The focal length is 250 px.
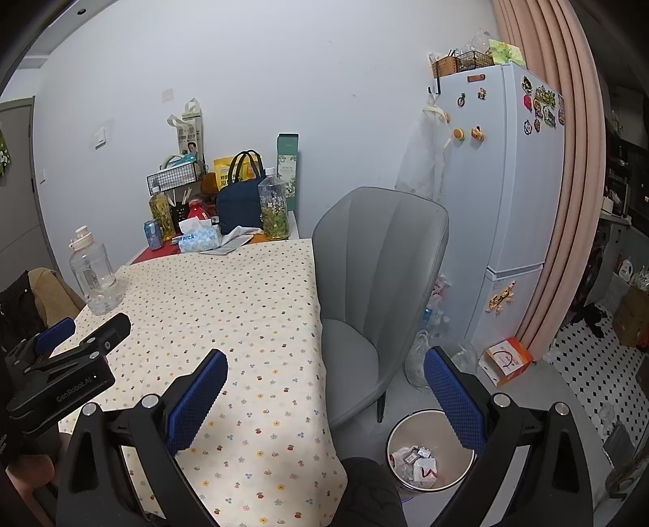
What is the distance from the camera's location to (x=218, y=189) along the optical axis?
1014 millimetres

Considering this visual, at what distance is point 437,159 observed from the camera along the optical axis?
1.049 meters

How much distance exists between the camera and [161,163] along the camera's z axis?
0.939 metres

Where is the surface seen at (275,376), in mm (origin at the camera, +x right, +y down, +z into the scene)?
(-72, 144, 340)

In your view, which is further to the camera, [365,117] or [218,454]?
[365,117]

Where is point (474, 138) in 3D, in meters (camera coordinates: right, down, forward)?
(0.624, -0.577, 0.776)

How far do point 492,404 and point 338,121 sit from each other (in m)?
1.208

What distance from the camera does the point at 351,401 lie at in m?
0.604

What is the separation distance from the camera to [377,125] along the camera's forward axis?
1.019 m

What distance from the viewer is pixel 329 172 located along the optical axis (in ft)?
3.660

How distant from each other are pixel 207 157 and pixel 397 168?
3.060 feet

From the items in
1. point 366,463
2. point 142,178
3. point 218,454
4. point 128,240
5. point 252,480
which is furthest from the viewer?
point 128,240

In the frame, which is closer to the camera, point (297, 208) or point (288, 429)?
point (288, 429)

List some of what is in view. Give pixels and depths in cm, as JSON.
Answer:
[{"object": "round bin", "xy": [430, 458], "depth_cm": 60.0}, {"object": "box", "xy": [506, 361], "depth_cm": 99.0}, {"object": "grey chair", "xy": [377, 291], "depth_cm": 74.4}, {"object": "fridge", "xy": [499, 203], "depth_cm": 75.4}]

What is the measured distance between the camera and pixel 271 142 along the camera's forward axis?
100.3cm

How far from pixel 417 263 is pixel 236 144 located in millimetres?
950

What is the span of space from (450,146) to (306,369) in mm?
1131

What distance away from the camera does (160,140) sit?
0.878 meters
